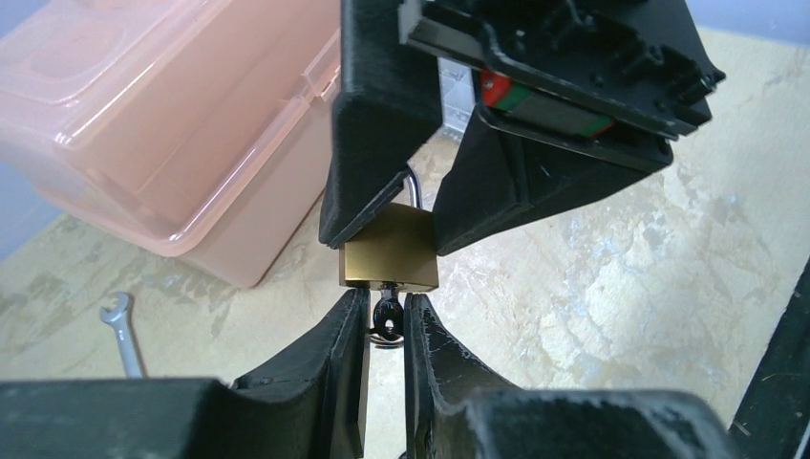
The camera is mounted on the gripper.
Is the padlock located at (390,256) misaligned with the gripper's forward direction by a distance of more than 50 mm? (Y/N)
N
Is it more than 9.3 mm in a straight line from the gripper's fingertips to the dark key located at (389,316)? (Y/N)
Y
